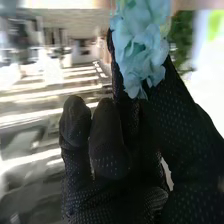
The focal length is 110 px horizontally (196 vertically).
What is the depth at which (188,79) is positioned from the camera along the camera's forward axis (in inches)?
82.22

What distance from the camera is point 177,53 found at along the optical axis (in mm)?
2067

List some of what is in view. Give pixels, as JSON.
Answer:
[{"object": "flower", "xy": [140, 47]}]
